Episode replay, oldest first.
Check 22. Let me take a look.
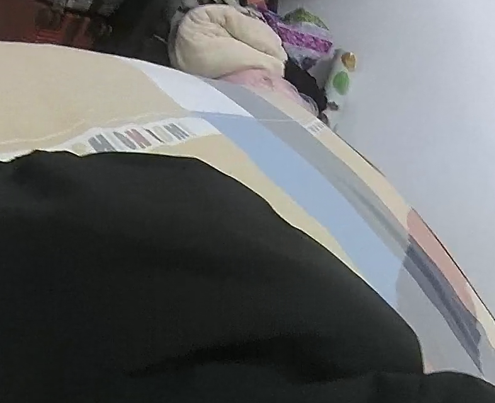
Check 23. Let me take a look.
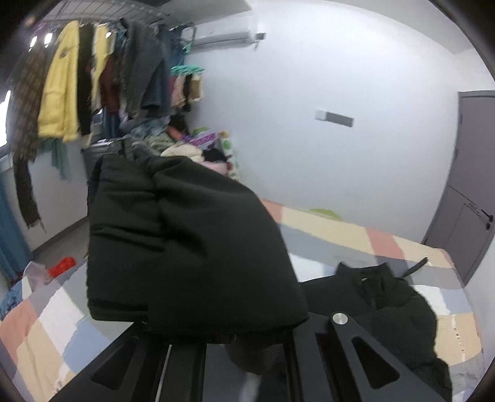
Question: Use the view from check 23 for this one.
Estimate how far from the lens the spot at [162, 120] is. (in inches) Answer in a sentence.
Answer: I'd estimate 60.5 inches.

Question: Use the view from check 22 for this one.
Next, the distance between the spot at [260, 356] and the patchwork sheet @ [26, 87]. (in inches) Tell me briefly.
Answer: About 10.0 inches, straight-line.

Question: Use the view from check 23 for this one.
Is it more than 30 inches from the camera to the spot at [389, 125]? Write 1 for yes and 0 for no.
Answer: 1

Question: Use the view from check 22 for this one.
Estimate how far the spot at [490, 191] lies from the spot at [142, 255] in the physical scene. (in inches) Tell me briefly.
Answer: Roughly 67.9 inches in a straight line.

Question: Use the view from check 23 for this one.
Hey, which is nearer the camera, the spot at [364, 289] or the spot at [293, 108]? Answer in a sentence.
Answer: The spot at [364, 289] is nearer.

